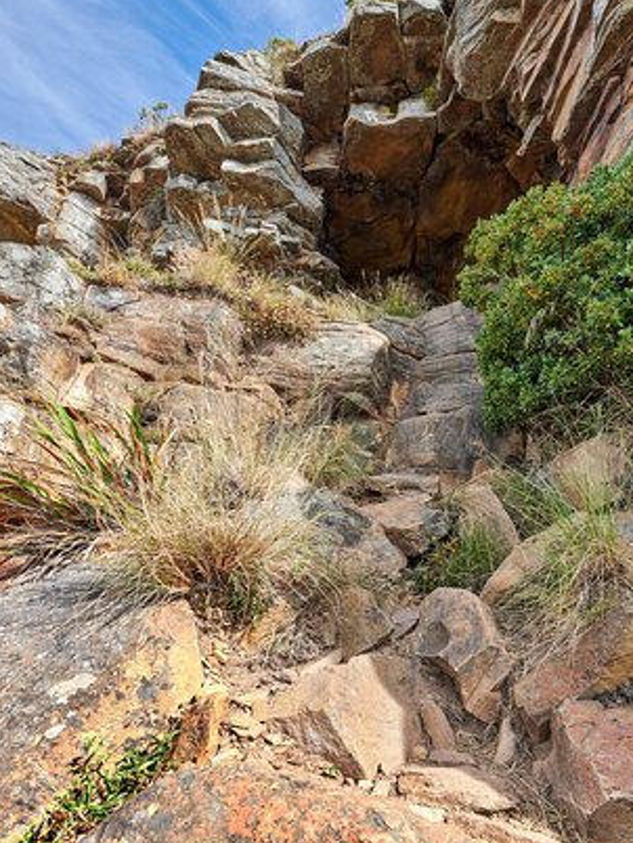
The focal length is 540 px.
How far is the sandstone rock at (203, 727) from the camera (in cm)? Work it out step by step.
Edges: (212, 687), (194, 764)
Real size ≈ 28.9 cm
Size in the image = √((212 − 194)² + (764 − 687)²) = 79 px
Distance = focal length × real size / size in the image = 540 × 28.9 / 79 = 197.5 cm
